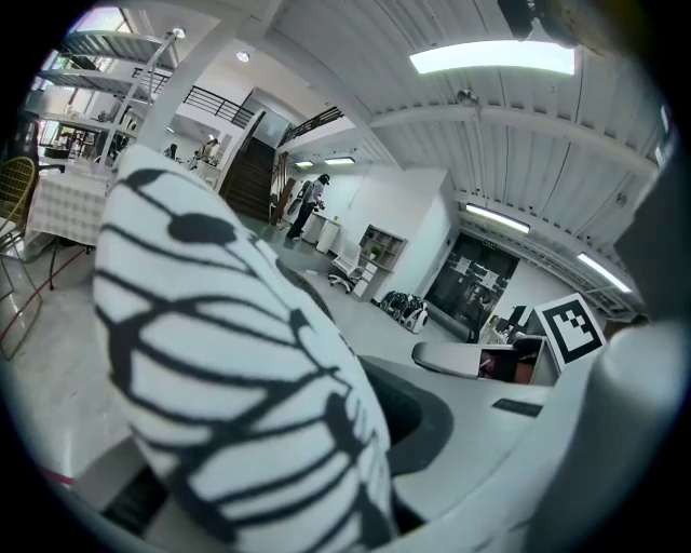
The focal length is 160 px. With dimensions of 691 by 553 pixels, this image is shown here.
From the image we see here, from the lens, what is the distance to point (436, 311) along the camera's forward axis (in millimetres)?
4227

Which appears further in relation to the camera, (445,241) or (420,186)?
(445,241)

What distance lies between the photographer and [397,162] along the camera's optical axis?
2731mm

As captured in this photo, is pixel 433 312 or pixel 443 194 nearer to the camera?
pixel 443 194

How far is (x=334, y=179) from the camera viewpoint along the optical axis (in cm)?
436.1

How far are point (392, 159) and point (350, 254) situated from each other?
80.29 inches

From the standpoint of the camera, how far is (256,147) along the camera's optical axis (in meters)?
4.781

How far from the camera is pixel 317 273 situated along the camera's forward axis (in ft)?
9.792

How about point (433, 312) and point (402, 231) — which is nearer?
point (402, 231)

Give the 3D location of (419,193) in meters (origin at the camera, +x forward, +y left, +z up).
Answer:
(2.631, -1.372, 1.433)

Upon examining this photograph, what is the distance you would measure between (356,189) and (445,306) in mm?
4041

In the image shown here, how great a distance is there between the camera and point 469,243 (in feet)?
13.214

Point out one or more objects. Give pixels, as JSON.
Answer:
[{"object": "fabric", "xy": [216, 356]}]

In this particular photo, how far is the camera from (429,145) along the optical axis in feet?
6.668

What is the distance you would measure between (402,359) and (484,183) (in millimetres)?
3083

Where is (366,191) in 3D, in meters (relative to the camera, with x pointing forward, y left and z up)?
(3.479, -0.521, 1.856)

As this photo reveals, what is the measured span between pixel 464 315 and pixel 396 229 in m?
3.298

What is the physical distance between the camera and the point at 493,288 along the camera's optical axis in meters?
3.444
